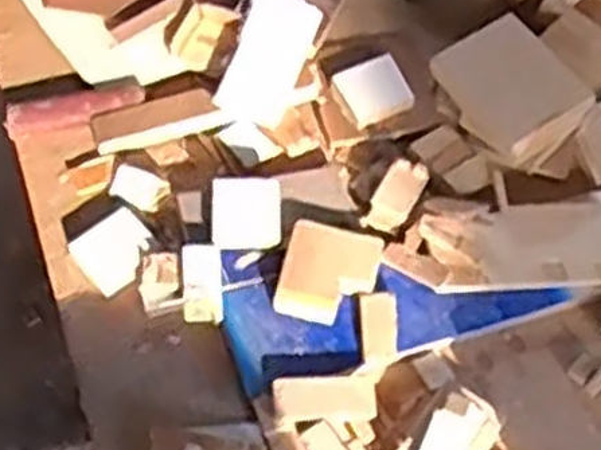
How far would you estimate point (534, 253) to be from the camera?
0.723 m

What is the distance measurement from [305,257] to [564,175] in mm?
219

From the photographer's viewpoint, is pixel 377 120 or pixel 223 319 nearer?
pixel 223 319

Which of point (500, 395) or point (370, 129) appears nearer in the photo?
point (500, 395)

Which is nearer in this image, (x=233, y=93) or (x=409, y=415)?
(x=409, y=415)

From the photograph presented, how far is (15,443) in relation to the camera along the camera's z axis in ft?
4.669

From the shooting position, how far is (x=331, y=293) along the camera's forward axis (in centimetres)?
69.6

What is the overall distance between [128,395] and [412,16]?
1.287 feet

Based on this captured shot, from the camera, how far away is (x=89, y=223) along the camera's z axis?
0.733 metres

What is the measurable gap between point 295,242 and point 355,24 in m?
0.218

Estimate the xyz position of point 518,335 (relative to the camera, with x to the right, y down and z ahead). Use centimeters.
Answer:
(15.3, 7.8, 71.7)

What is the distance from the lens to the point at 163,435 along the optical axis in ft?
2.136

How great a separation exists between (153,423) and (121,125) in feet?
0.767

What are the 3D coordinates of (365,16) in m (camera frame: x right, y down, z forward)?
(0.052, -0.168, 0.839)

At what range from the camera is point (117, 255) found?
71.9cm

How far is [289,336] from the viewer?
27.23 inches

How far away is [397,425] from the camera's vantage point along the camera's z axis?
0.672 metres

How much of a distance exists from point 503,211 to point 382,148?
106 millimetres

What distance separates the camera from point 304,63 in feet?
2.594

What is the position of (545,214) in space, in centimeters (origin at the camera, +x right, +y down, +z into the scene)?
(17.6, -0.8, 73.8)

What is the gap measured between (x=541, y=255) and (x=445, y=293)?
0.248ft
